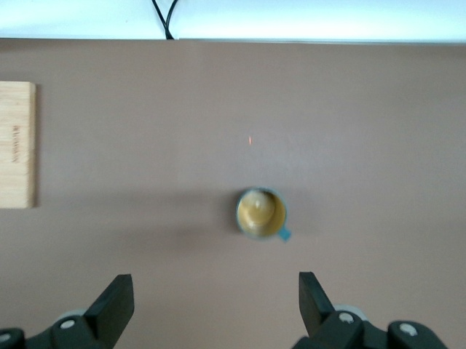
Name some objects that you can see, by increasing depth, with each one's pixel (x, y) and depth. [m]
light wooden board: [17, 99], 0.522 m
blue mug: [261, 211], 0.534 m

